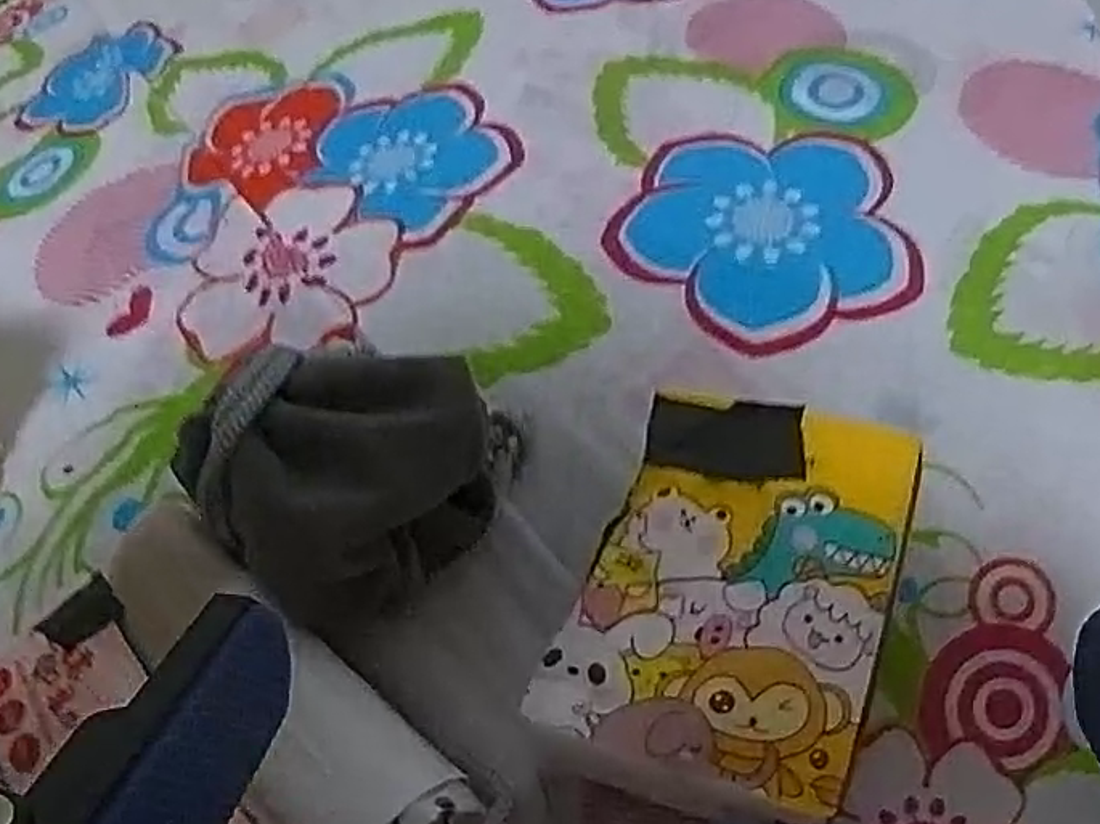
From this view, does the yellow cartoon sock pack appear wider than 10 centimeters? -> No
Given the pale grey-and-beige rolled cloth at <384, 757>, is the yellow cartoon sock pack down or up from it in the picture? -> Up
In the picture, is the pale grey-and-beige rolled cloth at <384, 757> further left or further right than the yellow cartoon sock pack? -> Left
